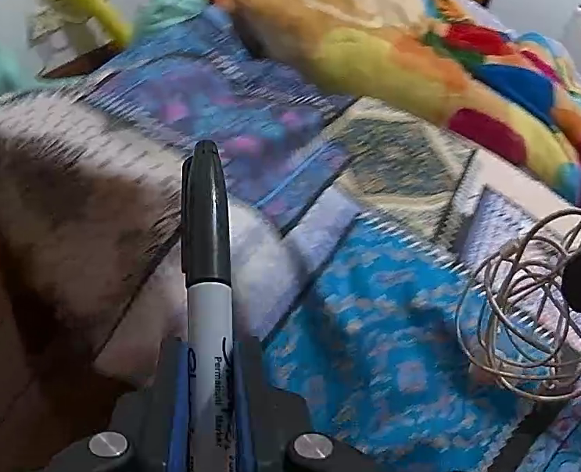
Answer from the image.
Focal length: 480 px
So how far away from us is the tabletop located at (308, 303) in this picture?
I'd need a view that shows the tabletop, and this one doesn't.
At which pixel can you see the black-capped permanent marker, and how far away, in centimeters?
(207, 267), 12.6 centimeters
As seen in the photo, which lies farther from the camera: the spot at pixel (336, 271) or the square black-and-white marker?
This image doesn't seem to have a square black-and-white marker in it.
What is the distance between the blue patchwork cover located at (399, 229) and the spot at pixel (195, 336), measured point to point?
38.4 centimeters
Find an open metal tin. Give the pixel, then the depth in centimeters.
This photo doesn't show any open metal tin.
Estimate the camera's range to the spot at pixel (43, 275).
44.8 centimeters
